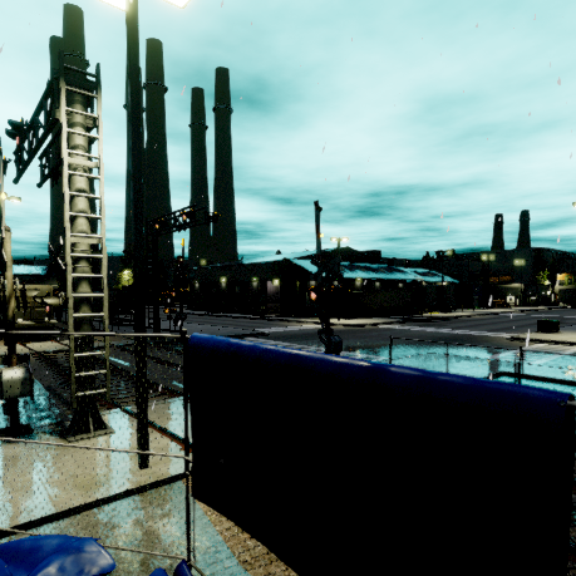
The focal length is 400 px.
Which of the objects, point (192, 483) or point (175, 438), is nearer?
point (192, 483)

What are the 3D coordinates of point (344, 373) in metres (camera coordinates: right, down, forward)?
(0.43, 0.65, 2.97)

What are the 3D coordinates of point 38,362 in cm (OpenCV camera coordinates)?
(-1331, 405, 2132)

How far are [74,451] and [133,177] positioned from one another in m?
6.16

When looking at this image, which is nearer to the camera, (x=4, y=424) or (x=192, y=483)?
(x=192, y=483)

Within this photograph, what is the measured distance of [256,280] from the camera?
60.7 m

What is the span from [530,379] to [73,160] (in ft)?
60.1

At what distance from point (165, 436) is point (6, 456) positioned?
3.31 m

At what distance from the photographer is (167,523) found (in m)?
6.22

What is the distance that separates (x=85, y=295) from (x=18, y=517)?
495 centimetres

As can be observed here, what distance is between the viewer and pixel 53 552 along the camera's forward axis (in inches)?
206

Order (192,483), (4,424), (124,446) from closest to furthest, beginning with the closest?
(192,483) → (124,446) → (4,424)

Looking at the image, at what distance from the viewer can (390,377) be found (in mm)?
2668

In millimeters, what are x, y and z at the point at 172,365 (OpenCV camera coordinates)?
(-5695, 3939, 19676)

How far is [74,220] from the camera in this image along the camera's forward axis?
32.5ft

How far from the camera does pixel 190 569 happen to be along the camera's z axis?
16.6 feet

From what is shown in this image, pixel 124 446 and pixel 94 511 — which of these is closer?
pixel 94 511

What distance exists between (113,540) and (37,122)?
11590mm

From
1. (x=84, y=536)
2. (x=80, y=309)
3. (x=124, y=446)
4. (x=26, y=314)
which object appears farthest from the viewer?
(x=26, y=314)

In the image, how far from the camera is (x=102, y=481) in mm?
7397

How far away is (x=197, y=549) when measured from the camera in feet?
18.3

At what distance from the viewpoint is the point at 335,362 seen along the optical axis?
3.07m

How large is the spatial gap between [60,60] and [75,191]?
282 cm
